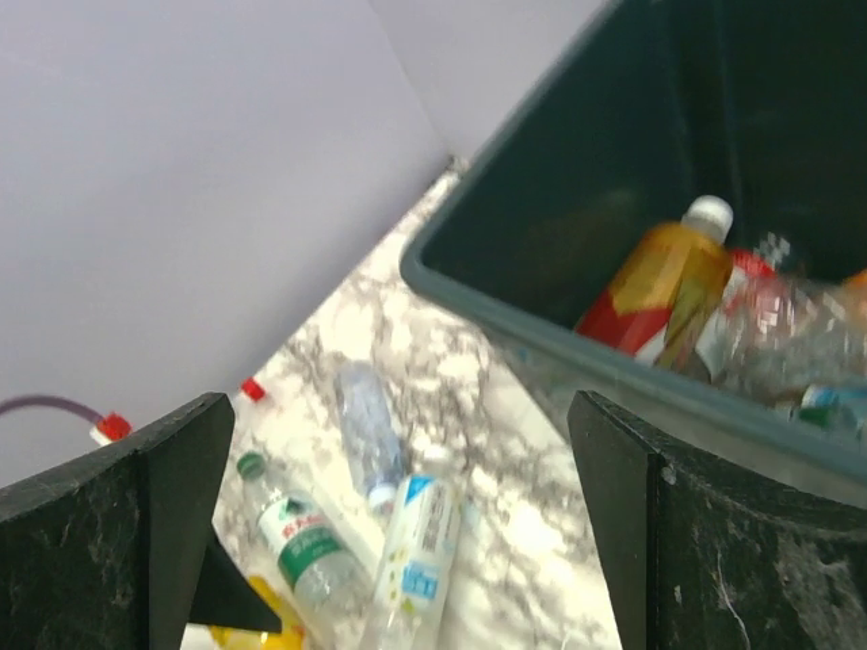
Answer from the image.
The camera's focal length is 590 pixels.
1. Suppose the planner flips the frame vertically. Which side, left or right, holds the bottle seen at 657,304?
right
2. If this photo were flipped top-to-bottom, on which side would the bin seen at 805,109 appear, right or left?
right
